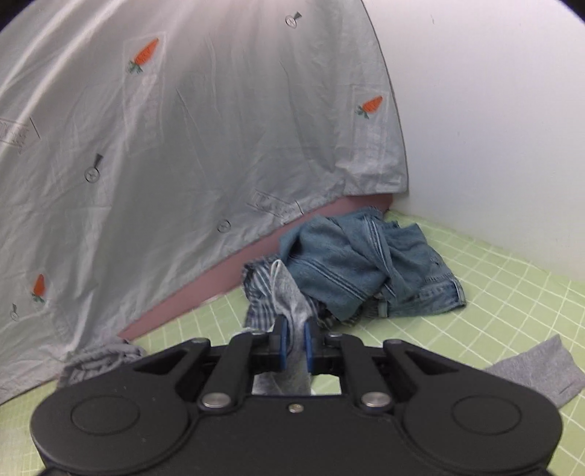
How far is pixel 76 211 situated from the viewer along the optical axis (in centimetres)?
37.7

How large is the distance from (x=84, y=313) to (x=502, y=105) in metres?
0.89

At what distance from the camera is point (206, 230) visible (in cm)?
54.7

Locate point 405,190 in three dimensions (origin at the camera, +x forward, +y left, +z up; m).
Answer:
(0.605, -0.257, 0.150)

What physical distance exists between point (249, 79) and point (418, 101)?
34.2cm

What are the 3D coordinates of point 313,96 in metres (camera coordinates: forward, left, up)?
(0.525, -0.032, 0.343)

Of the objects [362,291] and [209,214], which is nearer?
[362,291]

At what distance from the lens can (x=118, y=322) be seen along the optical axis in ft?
1.61

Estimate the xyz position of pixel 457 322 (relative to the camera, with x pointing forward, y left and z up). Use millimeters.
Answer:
(337, -230, -100)

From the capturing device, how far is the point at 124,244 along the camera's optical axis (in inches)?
18.14

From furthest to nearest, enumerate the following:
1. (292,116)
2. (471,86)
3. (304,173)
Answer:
1. (304,173)
2. (292,116)
3. (471,86)

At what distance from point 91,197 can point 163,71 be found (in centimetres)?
26.3

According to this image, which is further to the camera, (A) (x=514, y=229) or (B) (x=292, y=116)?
(B) (x=292, y=116)

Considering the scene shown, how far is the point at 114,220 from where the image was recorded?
1.406 ft

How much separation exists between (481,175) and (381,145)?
240 millimetres

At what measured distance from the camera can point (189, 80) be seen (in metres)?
0.40

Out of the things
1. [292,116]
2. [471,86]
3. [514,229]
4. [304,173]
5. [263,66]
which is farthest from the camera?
[304,173]

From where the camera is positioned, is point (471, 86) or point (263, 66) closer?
point (471, 86)

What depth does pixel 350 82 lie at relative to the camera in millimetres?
513

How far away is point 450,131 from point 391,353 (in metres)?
0.51

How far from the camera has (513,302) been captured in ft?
1.05

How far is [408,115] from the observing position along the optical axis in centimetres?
49.7

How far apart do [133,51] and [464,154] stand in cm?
64.6
